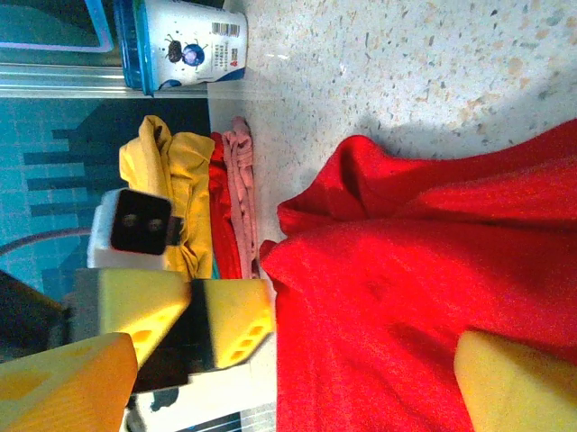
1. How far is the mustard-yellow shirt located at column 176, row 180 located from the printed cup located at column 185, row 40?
approx. 12.5 centimetres
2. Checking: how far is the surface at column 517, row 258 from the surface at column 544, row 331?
approx. 1.7 centimetres
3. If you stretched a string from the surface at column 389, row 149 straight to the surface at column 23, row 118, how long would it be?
approx. 65.1 centimetres
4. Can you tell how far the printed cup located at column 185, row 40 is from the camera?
approx. 31.1 centimetres
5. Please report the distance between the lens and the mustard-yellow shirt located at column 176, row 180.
approx. 33.7 centimetres
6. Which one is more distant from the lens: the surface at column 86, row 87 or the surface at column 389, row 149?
the surface at column 86, row 87
